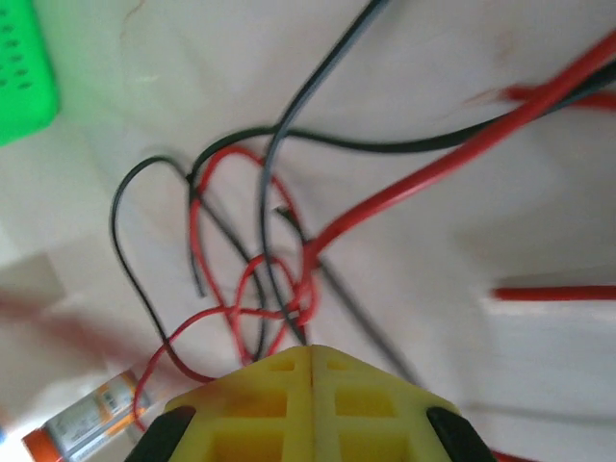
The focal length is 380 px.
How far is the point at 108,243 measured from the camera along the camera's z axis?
0.293 m

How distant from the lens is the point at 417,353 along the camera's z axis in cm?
12.4

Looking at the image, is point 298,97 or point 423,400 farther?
point 298,97

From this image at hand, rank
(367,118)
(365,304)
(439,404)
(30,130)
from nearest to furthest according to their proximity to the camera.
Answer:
(439,404) → (367,118) → (365,304) → (30,130)

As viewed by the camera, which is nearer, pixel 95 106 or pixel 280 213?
pixel 280 213

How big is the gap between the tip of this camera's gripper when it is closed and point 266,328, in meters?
0.091

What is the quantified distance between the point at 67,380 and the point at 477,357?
628 mm

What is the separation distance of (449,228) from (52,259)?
0.513 m

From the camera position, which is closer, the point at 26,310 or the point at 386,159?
the point at 386,159

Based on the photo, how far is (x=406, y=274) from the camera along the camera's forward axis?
0.114 m

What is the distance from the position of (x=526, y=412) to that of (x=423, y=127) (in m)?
0.084

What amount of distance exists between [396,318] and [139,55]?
0.151 m

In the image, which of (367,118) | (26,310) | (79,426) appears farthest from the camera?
(26,310)

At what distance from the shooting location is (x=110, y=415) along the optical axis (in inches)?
15.58

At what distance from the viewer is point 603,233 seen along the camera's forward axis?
0.076 metres

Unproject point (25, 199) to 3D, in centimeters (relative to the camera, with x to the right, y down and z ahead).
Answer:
(-32.9, -3.7, 43.9)

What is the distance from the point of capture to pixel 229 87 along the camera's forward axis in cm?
13.3

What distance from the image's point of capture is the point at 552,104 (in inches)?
2.84

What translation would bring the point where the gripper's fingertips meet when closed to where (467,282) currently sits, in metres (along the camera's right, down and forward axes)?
(0.042, -0.020, 0.007)

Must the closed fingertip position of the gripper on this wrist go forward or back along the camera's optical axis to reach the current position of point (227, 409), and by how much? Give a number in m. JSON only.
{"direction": "back", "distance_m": 0.028}

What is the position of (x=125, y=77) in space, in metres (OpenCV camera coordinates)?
(-0.086, -0.073, 0.178)

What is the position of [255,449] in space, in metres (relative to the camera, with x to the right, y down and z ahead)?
(-0.008, 0.035, 0.060)

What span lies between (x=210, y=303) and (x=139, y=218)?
7.2 cm

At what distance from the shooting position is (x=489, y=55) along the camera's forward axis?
0.077m

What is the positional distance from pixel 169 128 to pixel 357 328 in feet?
0.389

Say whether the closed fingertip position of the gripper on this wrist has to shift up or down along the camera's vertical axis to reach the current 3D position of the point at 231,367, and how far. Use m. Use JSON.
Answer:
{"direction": "down", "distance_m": 0.049}

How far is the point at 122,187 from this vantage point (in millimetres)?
223
